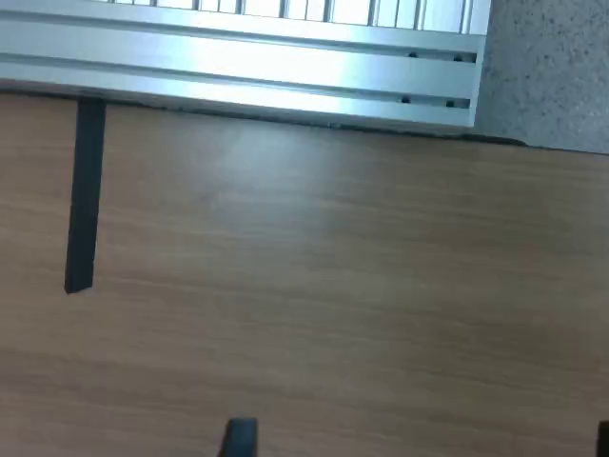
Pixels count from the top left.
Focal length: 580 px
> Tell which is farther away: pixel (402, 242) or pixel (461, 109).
Pixel (402, 242)
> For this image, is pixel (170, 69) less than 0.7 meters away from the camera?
Yes
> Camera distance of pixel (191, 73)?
Roughly 0.406 meters
